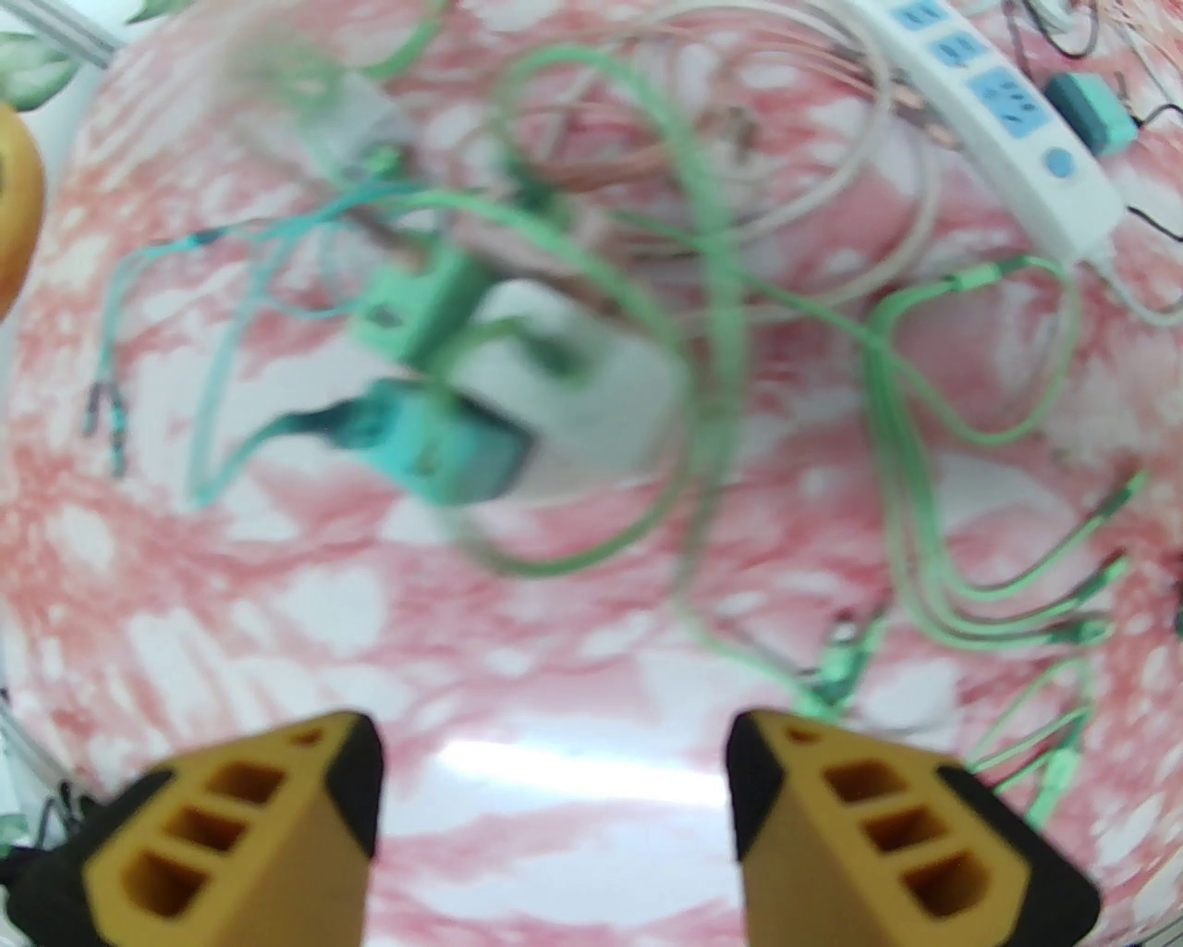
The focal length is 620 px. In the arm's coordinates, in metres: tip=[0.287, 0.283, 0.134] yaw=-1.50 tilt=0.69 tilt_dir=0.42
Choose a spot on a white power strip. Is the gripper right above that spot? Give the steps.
White power strip: at (1008, 104)
Going straight down, the gripper lands at: (663, 639)
Error right in the image ≈ 0.170 m
Error up in the image ≈ 0.202 m
Image right, in the arm's axes = (cos(yaw), sin(yaw)) = (cos(-1.50), sin(-1.50)) = (0.071, -0.997)
Image up, in the arm's axes = (-sin(yaw), cos(yaw)) = (0.997, 0.071)
Move = error right × image right + error up × image up = 0.170 × (0.071, -0.997) + 0.202 × (0.997, 0.071) = (0.213, -0.155) m
New position = tip + move = (0.287, 0.283) + (0.213, -0.155) = (0.500, 0.128) m
Length of the move = √(0.213² + (-0.155)²) = 0.263 m
Lined up (within 0.02 m)? 0.263 ≥ 0.02, so no
